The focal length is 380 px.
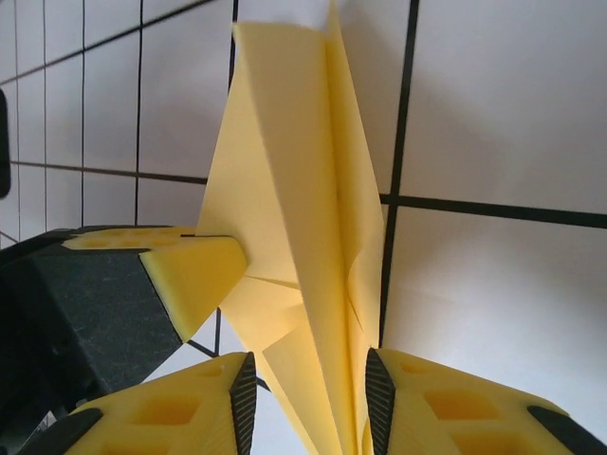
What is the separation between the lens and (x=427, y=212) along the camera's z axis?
13.3 centimetres

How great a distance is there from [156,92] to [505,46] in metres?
0.208

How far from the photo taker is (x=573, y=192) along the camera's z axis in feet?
0.347

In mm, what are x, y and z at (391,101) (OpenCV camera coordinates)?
(33, -49, 140)

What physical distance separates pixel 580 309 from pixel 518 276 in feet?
0.059

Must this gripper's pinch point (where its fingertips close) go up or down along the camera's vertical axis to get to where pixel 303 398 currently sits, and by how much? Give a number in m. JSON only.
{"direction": "down", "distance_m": 0.036}

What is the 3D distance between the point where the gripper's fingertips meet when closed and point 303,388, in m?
0.071

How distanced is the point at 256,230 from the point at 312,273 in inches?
1.21

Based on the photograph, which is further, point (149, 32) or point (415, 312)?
point (149, 32)

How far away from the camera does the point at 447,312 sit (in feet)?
0.428

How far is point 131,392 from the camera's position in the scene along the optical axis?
0.229 ft

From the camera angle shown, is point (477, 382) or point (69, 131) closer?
point (477, 382)

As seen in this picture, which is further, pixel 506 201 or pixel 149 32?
pixel 149 32

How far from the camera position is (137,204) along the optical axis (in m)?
0.269

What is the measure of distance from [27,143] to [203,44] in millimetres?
342

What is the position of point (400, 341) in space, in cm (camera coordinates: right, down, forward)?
(3.7, 4.2, 14.2)

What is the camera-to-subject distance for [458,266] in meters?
0.127

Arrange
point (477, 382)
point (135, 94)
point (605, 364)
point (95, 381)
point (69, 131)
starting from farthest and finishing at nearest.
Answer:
1. point (69, 131)
2. point (135, 94)
3. point (95, 381)
4. point (605, 364)
5. point (477, 382)

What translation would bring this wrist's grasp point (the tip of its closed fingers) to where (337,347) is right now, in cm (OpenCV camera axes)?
(1.1, 1.0, 5.1)

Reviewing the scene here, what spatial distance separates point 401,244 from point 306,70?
0.073 meters

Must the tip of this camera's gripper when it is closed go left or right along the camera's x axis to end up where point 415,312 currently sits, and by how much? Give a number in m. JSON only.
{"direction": "right", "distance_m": 0.039}

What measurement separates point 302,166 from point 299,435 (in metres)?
0.119

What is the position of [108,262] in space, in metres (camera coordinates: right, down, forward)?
(-0.063, 0.010, 0.122)

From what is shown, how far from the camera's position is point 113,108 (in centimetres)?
28.5

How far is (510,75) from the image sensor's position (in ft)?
0.375

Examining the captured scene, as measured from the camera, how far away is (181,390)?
0.071m

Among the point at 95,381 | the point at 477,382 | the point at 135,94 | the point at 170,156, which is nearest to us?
the point at 477,382
